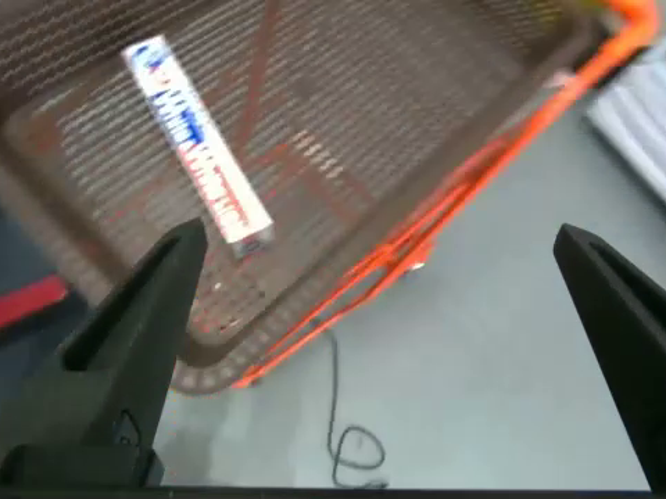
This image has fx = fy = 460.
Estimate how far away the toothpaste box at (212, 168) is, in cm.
41.2
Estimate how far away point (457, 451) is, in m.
1.08
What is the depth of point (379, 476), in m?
1.04
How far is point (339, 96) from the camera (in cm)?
48.8
